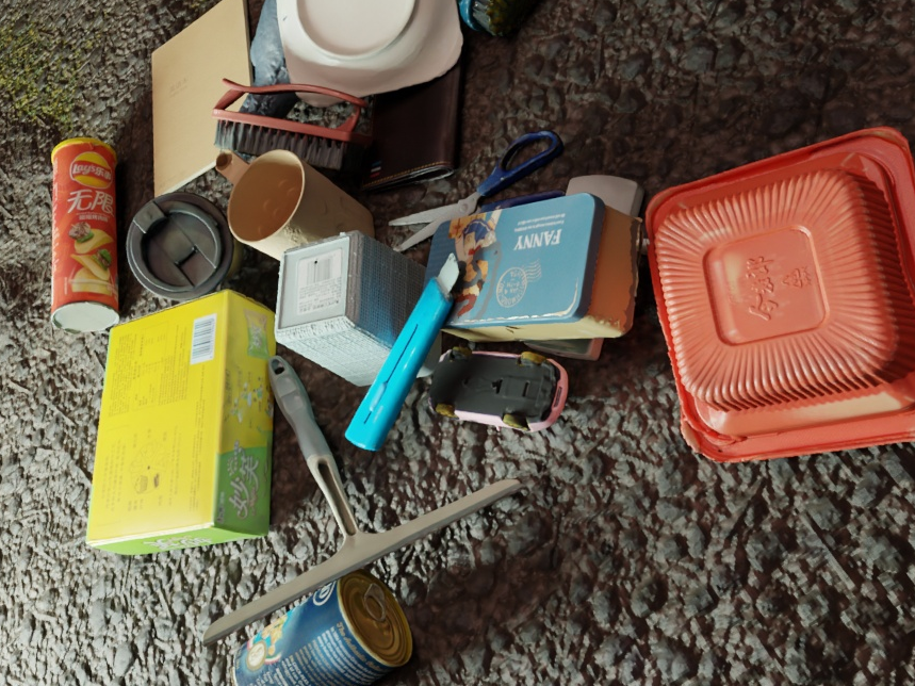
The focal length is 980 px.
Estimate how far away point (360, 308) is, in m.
0.719
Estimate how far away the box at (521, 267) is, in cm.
67.7
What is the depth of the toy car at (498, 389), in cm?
70.9
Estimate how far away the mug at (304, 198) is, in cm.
85.0
